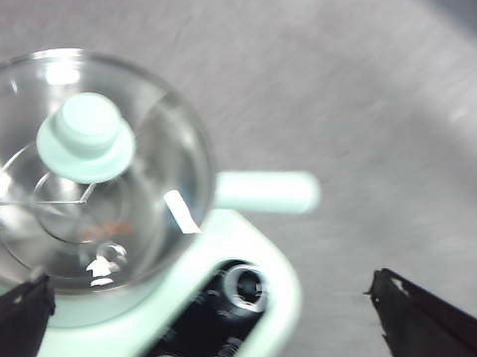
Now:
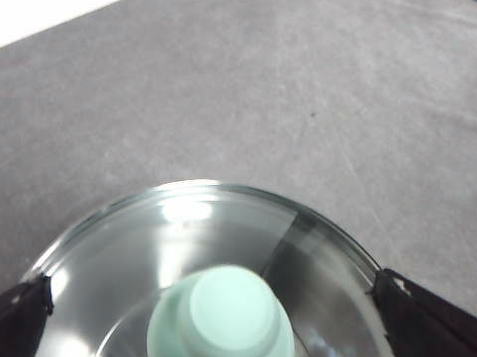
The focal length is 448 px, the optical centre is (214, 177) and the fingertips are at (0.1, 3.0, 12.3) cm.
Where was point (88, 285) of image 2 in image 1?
out of view
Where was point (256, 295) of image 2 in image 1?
[107, 108]
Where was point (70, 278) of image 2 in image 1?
out of view
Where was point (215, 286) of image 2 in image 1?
[80, 102]
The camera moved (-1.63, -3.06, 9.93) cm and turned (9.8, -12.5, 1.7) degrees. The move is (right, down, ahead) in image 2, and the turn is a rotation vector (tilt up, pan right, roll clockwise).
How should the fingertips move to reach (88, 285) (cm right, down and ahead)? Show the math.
Same point in image 1: out of view, so can't triangulate
Depth ≈ 19.0 cm
Right of the camera = (x − centre x) × depth ÷ focal length = (88 − 214) × 19.0 ÷ 448 = -5.3 cm
Down from the camera = (y − centre y) × depth ÷ focal length = (285 − 177) × 19.0 ÷ 448 = 4.6 cm
Offset = (right, down, depth) − fingertips = (-5.3, 4.6, 19.0) − (0.1, 3.0, 12.3) = (-5.4, 1.6, 6.7) cm
Between the fingers? no
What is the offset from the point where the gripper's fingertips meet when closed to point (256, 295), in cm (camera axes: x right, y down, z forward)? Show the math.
Same point in image 1: (107, 108)
Lens distortion: small
Corrected for the turn = (107, 108) rotated by (-9.8, 12.5, -1.7) degrees = (207, 188)
Disparity in y = 188 − 295 = -107 px
Pixels from centre = 188 − 177 = 11 px
Depth = (focal length × move down − pixels from centre × move ahead) ÷ disparity = (448 × (-3.06) − 11 × 9.93) ÷ (-107) = (-1370.88 − 109.23) ÷ (-107) = -1480.11 ÷ (-107) = 13.8 cm
Right of the camera = (x − centre x) × depth ÷ focal length = (256 − 214) × 13.8 ÷ 448 = 1.3 cm
Down from the camera = (y − centre y) × depth ÷ focal length = (295 − 177) × 13.8 ÷ 448 = 3.6 cm
Offset = (right, down, depth) − fingertips = (1.3, 3.6, 13.8) − (0.1, 3.0, 12.3) = (1.2, 0.6, 1.5) cm
Between the fingers? maybe
